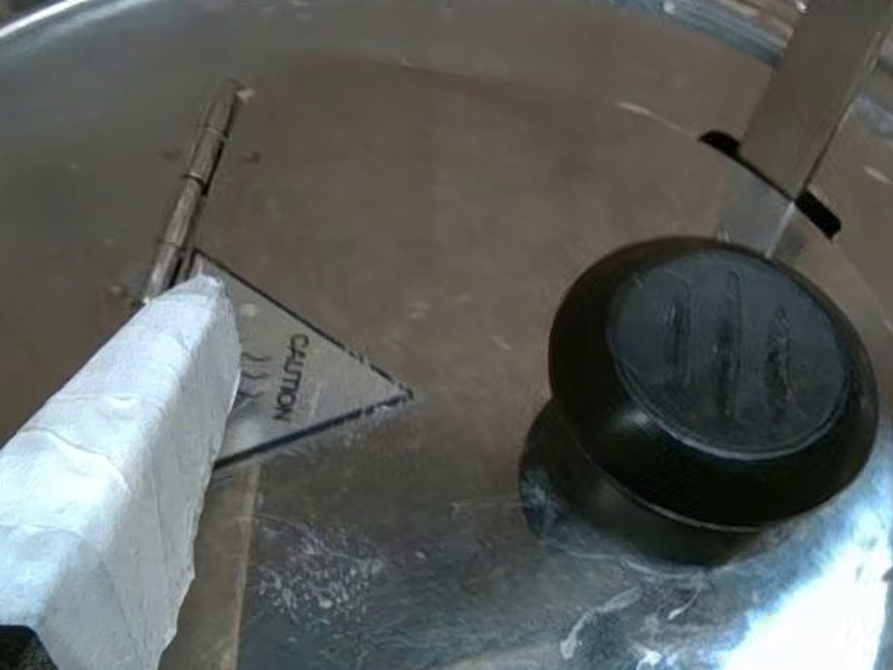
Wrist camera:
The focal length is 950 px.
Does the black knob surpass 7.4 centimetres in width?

No.

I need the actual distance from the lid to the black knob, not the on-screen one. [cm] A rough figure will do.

approx 7 centimetres

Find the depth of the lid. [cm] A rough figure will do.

Looks like 17 centimetres.

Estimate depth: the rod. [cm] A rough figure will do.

Roughly 16 centimetres.

